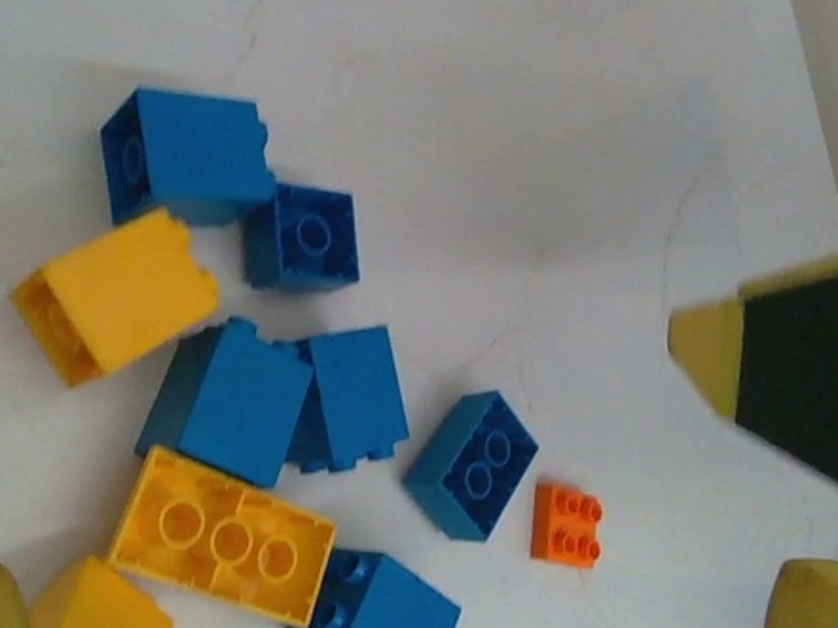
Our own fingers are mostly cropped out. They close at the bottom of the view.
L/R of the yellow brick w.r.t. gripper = left
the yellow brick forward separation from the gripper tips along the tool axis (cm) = 9.8
